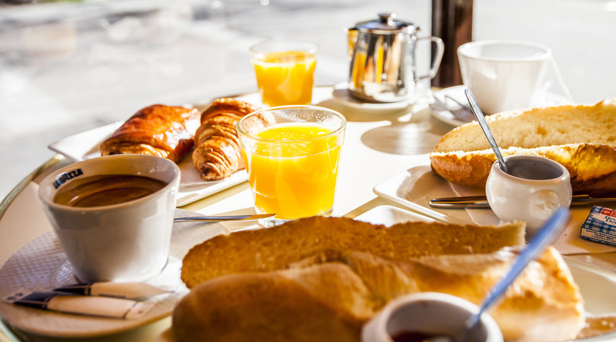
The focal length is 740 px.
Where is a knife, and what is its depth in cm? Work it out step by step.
Position in the image: (225, 217)
Opposite edges: (173, 220), (275, 214)
Apparent span = sqrt((275 - 173)^2 + (220 - 214)^2) = 102 px
Physical span ≈ 7.5 cm
Distance = focal length * physical span / apparent span = 740 * 7.5 / 102 = 54.4 cm
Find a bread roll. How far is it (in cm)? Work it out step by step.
Position in the image: (337, 238)
Opposite edges: (184, 258), (524, 228)
Apparent span = sqrt((524 - 184)^2 + (258 - 228)^2) = 341 px
Physical span ≈ 21.6 cm
Distance = focal length * physical span / apparent span = 740 * 21.6 / 341 = 46.9 cm
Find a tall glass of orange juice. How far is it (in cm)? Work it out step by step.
Position in the image: (292, 160)
Opposite edges: (290, 218), (294, 105)
Apparent span = sqrt((294 - 290)^2 + (218 - 105)^2) = 113 px
Physical span ≈ 8.7 cm
Distance = focal length * physical span / apparent span = 740 * 8.7 / 113 = 57.0 cm
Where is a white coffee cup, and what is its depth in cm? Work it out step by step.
Position in the image: (115, 224)
Opposite edges: (57, 235), (174, 203)
Apparent span = sqrt((174 - 57)^2 + (235 - 203)^2) = 121 px
Physical span ≈ 7.8 cm
Distance = focal length * physical span / apparent span = 740 * 7.8 / 121 = 47.7 cm
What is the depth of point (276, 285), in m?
0.421
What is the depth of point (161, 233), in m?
0.486
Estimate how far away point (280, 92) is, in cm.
82.3
